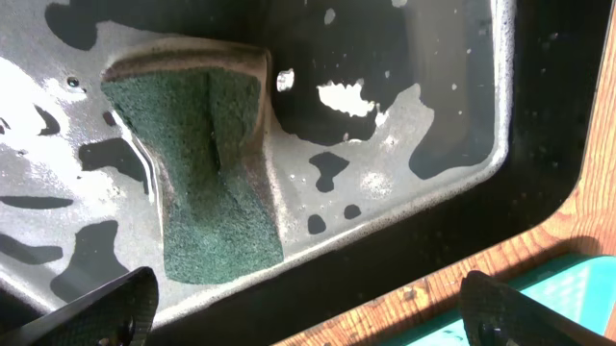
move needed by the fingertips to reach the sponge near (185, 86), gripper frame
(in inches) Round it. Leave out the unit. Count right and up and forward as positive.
[-1, 2, 1]

